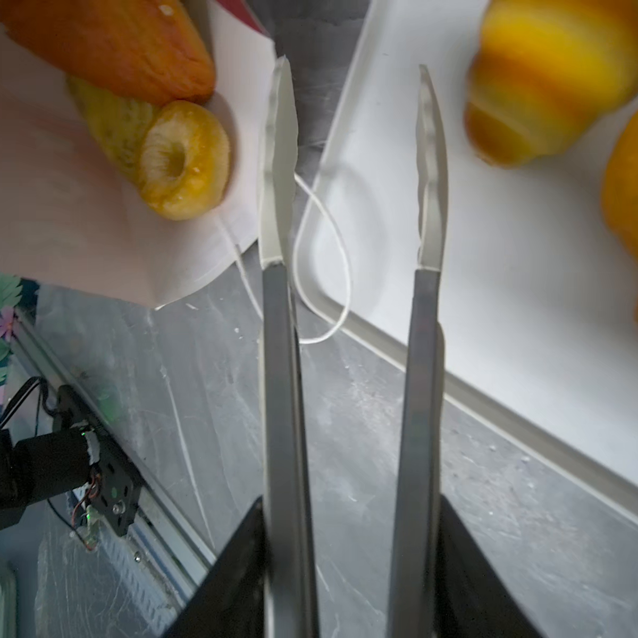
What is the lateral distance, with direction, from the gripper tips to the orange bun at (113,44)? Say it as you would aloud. Left by one hundred fifty-nine millimetres.
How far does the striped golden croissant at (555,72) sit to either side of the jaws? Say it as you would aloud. Right by seventy-eight millimetres.
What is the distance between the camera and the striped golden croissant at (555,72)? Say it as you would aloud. One hundred thirty-three millimetres.
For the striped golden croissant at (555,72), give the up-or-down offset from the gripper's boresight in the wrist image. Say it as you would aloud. Up by one hundred one millimetres.
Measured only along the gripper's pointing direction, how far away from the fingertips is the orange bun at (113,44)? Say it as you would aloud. Two hundred thirty-six millimetres.
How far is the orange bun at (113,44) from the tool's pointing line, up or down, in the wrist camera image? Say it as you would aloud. Up by one hundred twenty-nine millimetres.
